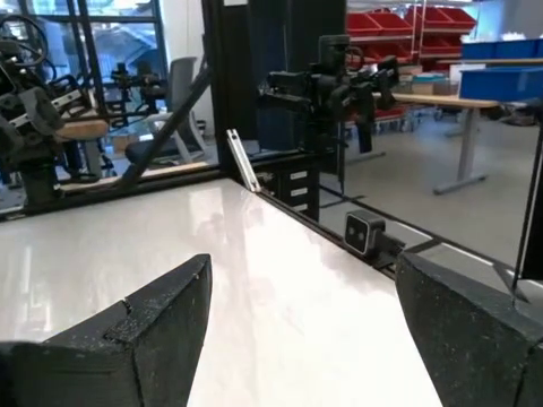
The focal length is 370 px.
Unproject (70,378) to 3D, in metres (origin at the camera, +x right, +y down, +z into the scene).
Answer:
(-0.024, 0.021, 0.044)

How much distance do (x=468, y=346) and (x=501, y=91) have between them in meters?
3.046

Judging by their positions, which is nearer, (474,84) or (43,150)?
(43,150)

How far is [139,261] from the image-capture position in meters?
0.498

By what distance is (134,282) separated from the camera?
1.474ft

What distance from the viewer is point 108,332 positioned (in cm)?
6.1

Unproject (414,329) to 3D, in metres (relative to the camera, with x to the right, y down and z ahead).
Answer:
(0.037, 0.033, 0.094)

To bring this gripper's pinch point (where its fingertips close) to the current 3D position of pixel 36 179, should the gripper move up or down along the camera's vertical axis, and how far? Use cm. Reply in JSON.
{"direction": "up", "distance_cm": 6.5}

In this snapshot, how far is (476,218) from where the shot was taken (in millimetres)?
3088

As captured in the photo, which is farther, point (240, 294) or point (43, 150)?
point (43, 150)

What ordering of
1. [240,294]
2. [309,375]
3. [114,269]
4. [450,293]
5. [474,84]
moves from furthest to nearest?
1. [474,84]
2. [114,269]
3. [240,294]
4. [309,375]
5. [450,293]

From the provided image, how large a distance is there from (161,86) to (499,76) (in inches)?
89.55

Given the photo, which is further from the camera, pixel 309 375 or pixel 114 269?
pixel 114 269

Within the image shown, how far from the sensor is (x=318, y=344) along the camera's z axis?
33.9 cm

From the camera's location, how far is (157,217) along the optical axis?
64.7 centimetres

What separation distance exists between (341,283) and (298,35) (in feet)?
8.947

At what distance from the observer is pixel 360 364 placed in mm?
314

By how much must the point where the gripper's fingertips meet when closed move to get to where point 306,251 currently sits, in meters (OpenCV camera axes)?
(0.037, 0.046, 0.396)

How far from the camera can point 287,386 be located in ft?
0.972

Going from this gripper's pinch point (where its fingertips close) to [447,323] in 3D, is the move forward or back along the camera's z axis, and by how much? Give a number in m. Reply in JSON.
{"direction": "back", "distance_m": 0.029}

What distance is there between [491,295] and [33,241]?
65.0cm

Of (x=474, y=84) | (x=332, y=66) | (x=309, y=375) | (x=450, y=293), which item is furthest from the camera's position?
(x=474, y=84)

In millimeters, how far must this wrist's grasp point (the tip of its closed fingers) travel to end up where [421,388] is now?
247

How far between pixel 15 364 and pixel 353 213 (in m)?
0.469

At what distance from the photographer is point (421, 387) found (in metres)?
0.290

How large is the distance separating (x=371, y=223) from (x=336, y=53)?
47.7 centimetres

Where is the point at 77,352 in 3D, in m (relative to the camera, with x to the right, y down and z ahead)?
(-0.024, 0.019, 0.045)
